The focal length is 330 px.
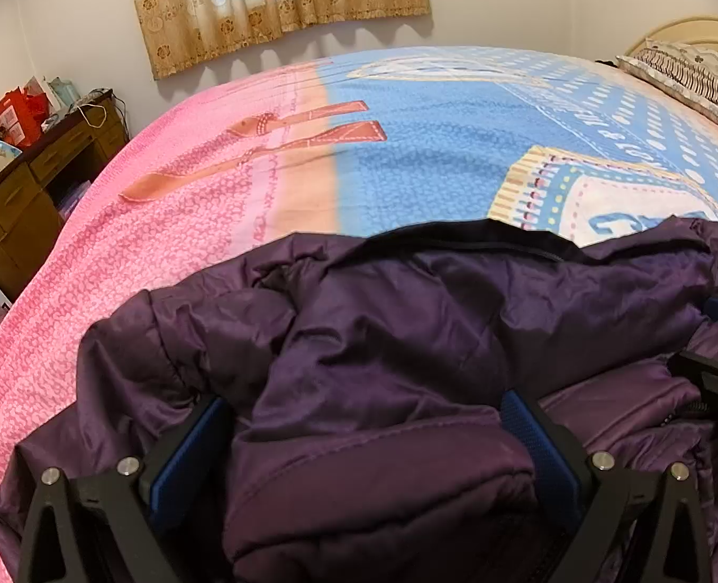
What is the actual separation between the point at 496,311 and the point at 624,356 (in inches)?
2.72

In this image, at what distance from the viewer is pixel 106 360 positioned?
105mm

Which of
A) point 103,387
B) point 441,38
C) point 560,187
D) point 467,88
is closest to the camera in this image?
point 103,387

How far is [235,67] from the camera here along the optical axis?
130.7 cm

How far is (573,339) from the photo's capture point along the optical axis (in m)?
0.11

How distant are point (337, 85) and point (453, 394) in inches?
19.93

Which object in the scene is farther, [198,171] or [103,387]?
[198,171]

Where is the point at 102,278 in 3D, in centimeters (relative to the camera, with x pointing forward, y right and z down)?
(18.9, -19.3, -1.2)

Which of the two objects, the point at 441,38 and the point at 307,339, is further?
the point at 441,38

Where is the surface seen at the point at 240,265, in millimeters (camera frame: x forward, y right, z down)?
(146, -56, -12)

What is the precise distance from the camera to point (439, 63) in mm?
537

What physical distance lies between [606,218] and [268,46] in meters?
1.73

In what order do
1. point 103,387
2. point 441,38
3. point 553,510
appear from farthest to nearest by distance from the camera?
1. point 441,38
2. point 103,387
3. point 553,510

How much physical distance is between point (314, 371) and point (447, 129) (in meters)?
0.27

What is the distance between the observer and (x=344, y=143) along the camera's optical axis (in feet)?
0.88

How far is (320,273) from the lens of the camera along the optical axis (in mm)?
132

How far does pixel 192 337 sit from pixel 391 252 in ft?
0.30

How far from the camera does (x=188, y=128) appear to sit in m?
0.43

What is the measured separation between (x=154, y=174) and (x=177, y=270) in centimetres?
21.5

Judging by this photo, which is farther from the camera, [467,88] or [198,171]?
[467,88]

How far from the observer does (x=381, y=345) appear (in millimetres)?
110

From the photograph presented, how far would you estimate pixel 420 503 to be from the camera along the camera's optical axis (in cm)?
6.6

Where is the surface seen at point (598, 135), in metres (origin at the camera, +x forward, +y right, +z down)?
(0.261, 0.268, -0.180)
